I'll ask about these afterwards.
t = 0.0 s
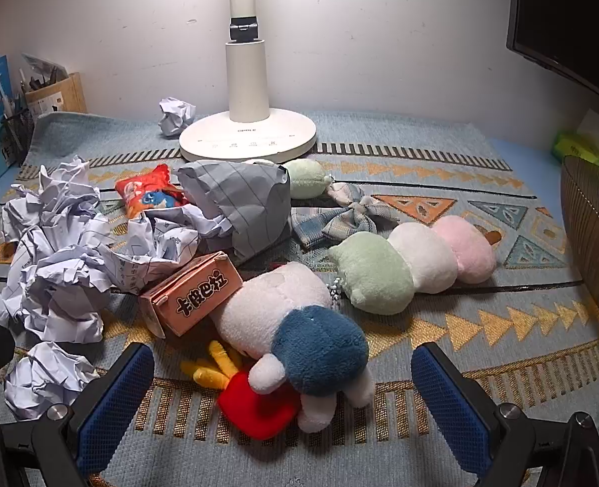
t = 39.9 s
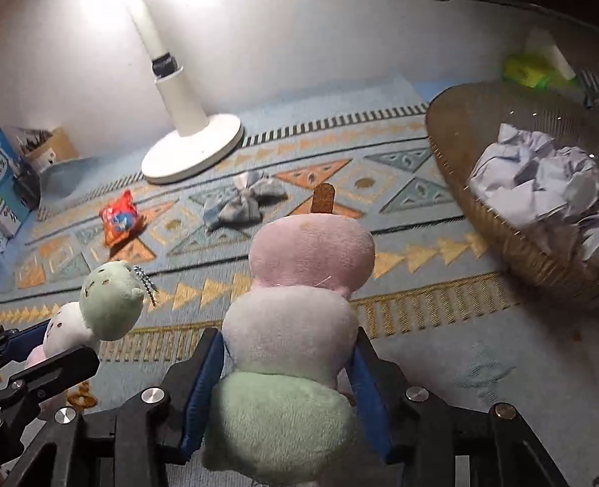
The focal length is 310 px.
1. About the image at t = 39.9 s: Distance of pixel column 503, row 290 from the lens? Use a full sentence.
The camera is separated from pixel column 503, row 290 by 0.17 m.
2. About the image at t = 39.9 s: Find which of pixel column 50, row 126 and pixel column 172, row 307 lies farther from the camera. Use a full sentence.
When pixel column 50, row 126 and pixel column 172, row 307 are compared by camera distance, the farther is pixel column 50, row 126.
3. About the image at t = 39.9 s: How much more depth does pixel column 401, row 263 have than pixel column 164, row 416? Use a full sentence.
From the camera, pixel column 401, row 263 is more distant than pixel column 164, row 416 by 0.14 m.
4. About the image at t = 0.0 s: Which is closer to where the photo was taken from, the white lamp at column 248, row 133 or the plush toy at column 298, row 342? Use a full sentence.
Of the white lamp at column 248, row 133 and the plush toy at column 298, row 342, the shallower in depth is the plush toy.
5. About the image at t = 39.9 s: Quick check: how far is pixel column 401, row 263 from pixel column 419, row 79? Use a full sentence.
Measured in 3D, the distance from pixel column 401, row 263 to pixel column 419, row 79 is 0.36 m.
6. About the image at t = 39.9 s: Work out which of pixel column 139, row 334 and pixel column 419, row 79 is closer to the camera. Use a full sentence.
For pixel column 139, row 334 versus pixel column 419, row 79, closer to the camera is pixel column 139, row 334.
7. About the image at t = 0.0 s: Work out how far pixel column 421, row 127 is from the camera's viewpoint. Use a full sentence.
The distance between the lens and pixel column 421, row 127 is 0.39 m.
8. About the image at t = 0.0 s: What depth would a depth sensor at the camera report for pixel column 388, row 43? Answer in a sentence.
The distance between the camera and pixel column 388, row 43 comes out to 0.33 m.
